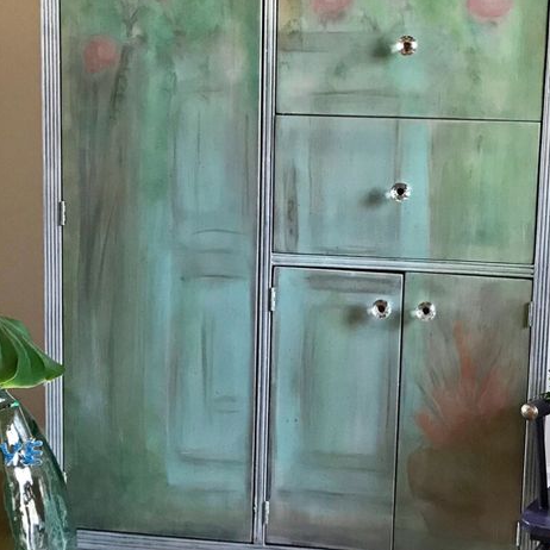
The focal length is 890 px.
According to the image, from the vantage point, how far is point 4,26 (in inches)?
86.9

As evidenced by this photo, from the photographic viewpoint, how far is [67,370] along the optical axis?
1843 millimetres

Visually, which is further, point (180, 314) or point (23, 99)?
point (23, 99)

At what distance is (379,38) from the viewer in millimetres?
1630

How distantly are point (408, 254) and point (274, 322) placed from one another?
0.30 metres

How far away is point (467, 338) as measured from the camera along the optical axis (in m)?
1.71

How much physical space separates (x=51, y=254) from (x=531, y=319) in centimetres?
95

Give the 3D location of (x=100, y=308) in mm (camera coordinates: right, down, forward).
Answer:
(-348, 67, 1811)

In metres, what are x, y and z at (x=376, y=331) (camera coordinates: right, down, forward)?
(0.20, 0.11, 1.73)

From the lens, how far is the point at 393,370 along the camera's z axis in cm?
173

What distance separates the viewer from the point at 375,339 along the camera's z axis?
5.68 feet

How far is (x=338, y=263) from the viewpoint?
1718 mm

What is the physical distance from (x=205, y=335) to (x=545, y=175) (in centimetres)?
73

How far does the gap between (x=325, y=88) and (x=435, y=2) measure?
0.26 metres

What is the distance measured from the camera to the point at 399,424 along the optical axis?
1.76 metres

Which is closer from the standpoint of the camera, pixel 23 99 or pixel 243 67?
pixel 243 67

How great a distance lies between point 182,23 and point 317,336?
657 millimetres

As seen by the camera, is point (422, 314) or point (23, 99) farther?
point (23, 99)

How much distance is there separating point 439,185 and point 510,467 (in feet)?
1.86

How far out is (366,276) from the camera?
1.71m

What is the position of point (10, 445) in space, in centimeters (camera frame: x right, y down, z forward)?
(-48, 31, 166)
